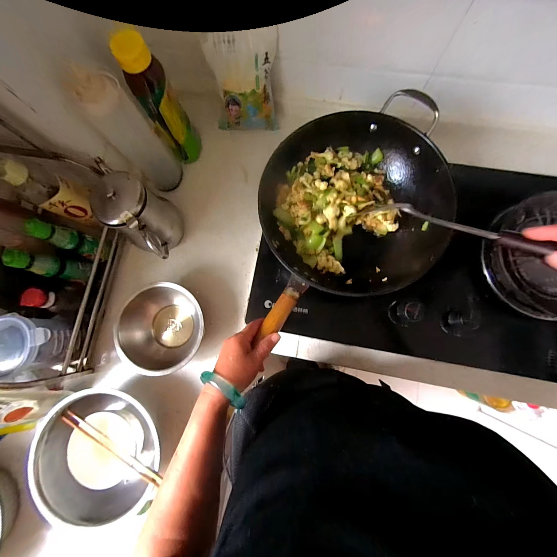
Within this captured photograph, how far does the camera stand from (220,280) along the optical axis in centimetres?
57.8

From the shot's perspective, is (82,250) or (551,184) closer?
(82,250)

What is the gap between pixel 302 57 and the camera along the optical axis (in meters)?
0.540

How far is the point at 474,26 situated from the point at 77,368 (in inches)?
37.37

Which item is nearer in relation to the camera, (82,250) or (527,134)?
(82,250)

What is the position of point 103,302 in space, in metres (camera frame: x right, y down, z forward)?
(-0.383, 0.052, 0.552)

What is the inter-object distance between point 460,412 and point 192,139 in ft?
5.255

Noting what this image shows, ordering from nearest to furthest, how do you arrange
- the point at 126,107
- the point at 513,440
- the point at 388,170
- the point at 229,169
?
the point at 126,107
the point at 388,170
the point at 229,169
the point at 513,440

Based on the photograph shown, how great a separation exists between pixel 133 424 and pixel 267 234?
0.461m

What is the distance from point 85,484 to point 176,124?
2.307ft

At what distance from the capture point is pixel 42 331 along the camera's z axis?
0.423 meters

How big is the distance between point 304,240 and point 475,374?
443 millimetres

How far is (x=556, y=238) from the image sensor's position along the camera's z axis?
0.243 metres

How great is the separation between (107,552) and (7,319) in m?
0.523

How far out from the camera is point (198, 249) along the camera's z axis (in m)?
0.589

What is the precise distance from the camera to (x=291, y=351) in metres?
0.534

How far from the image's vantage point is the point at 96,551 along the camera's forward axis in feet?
1.701

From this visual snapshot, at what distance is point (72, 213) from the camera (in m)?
0.501

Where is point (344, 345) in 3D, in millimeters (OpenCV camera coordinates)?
(142, 145, 545)

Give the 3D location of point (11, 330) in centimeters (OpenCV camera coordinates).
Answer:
(-45.3, 8.8, 42.9)

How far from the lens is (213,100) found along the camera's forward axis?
594mm

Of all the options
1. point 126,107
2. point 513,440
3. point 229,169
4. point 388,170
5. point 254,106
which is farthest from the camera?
point 513,440

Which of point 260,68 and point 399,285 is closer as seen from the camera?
point 399,285
